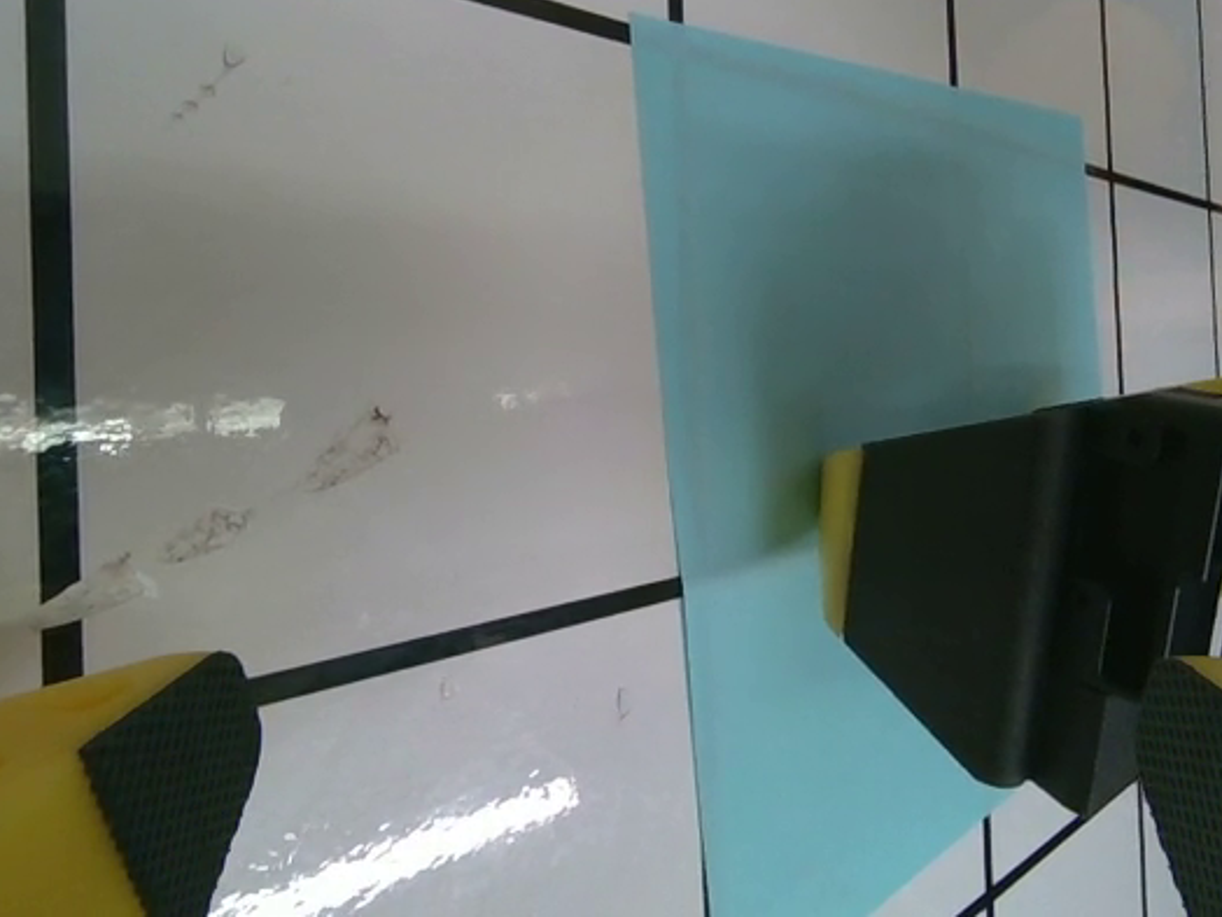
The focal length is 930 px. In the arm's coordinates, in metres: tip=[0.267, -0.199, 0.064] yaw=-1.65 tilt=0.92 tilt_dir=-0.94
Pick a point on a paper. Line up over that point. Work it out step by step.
Paper: at (871, 246)
Where the gripper would land: (422, 622)
Offset right in the picture ≈ 0.110 m
Offset up in the picture ≈ 0.071 m
Picture right, in the arm's axes = (cos(yaw), sin(yaw)) = (cos(-1.65), sin(-1.65)) = (-0.079, -0.997)
Picture up, in the arm's axes = (-sin(yaw), cos(yaw)) = (0.997, -0.079)
Move = offset right * picture right + offset up * picture up = 0.110 * (-0.079, -0.997) + 0.071 * (0.997, -0.079) = (0.062, -0.115) m
New position = tip + move = (0.267, -0.199) + (0.062, -0.115) = (0.329, -0.314) m
Length of the move = sqrt(0.062^2 + (-0.115)^2) = 0.131 m
Lined up already (within 0.02 m)? 0.131 >= 0.02, so no
